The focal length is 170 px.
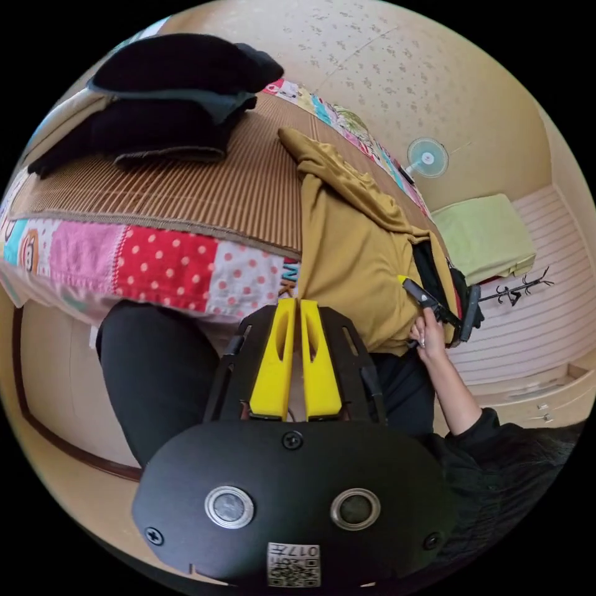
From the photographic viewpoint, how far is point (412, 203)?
33.57 inches

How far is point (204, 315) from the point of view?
189 millimetres

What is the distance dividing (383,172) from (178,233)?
102.8cm

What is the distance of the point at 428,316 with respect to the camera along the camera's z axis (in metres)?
0.307

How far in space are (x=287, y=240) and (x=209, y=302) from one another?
12.2 centimetres

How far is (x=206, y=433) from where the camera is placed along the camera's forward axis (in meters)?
0.043

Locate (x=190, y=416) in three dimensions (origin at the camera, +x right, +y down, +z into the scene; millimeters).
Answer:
(-94, 102, 114)

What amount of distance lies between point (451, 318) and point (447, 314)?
0.015 m

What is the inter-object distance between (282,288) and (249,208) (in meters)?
0.112

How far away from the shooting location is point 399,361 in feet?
1.511

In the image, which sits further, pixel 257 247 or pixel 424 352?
pixel 424 352

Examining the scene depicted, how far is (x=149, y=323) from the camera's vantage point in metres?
0.141

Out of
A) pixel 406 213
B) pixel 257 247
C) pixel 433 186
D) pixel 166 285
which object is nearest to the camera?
pixel 166 285

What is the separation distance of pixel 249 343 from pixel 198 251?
0.428ft

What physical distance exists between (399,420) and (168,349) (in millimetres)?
483

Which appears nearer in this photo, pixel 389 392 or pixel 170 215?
pixel 170 215

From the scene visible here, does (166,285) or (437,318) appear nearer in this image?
(166,285)

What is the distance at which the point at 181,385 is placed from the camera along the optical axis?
0.127 metres

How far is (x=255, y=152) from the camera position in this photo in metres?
0.250

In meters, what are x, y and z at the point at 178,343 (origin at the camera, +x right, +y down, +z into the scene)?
(-0.124, 0.046, 0.153)

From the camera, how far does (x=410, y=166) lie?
3.499ft

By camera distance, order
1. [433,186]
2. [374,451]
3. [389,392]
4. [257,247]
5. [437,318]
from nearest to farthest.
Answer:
[374,451]
[257,247]
[437,318]
[389,392]
[433,186]

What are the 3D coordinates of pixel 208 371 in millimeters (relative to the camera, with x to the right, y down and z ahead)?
(-94, 76, 159)
